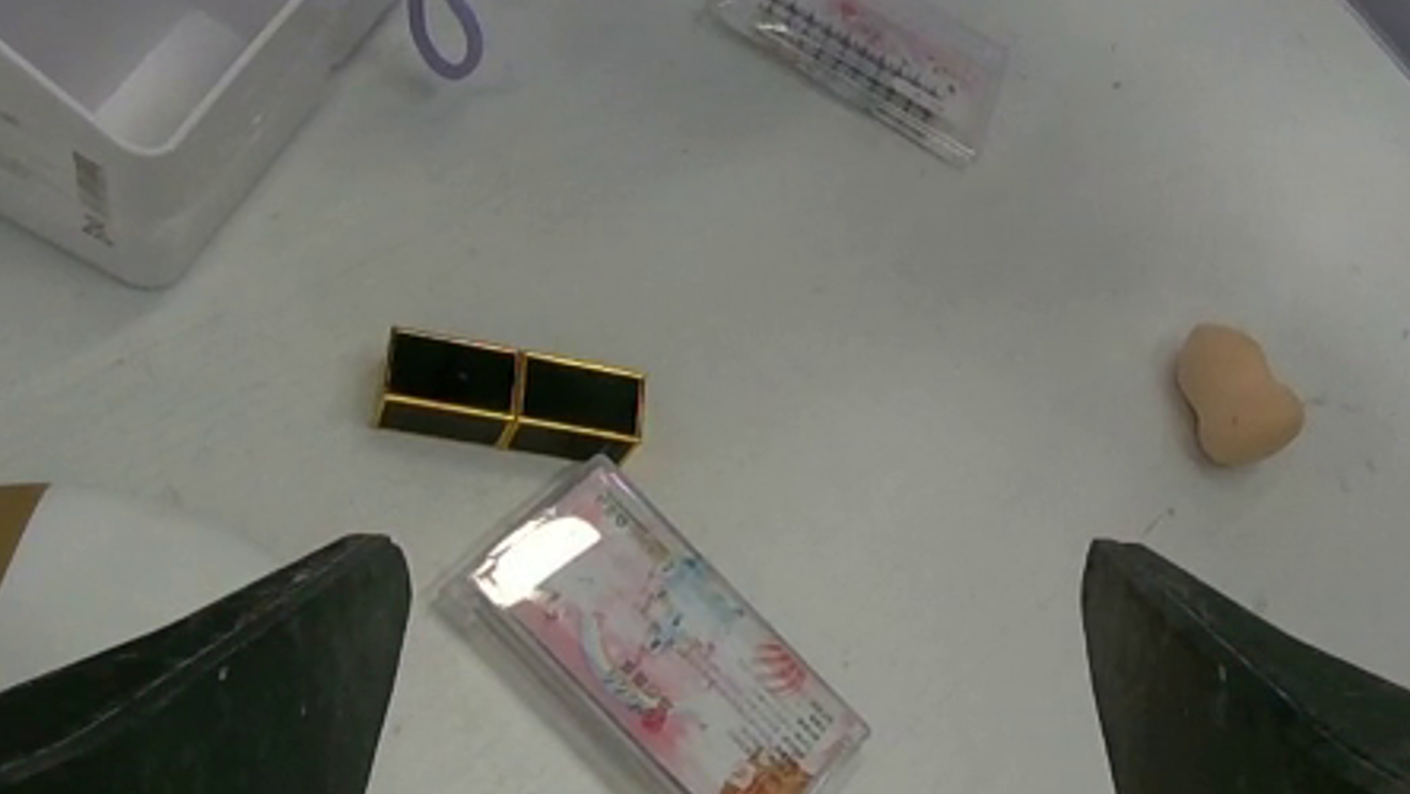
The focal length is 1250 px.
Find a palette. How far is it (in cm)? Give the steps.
Pixel: (655, 671)
Endpoints: (592, 742), (741, 599)
Apparent size = sqrt((741 - 592)^2 + (742 - 599)^2) = 207 px
Actual size: about 5.9 cm
Distance = focal length * actual size / apparent size = 1250 * 5.9 / 207 = 35.6 cm
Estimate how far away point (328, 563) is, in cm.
13.3
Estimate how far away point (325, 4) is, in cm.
33.8
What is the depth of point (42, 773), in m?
0.08
